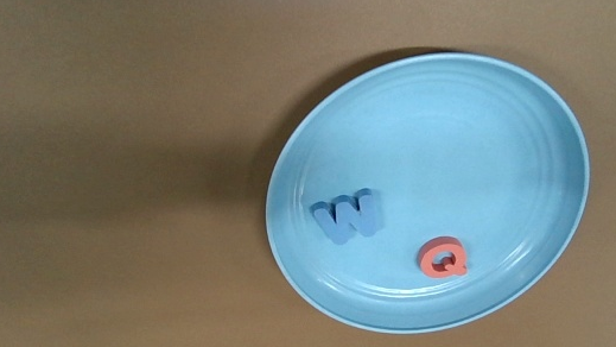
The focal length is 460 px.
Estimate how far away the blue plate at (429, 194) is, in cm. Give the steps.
True size ≈ 19.3 cm
Opposite edges: (279, 267), (576, 118)
Apparent size = √((576 - 279)² + (267 - 118)²) = 332 px
Depth = focal length · true size / apparent size = 460 · 19.3 / 332 = 26.7 cm
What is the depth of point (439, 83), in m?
0.255
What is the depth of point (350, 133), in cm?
26.7
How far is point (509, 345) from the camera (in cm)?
38.8
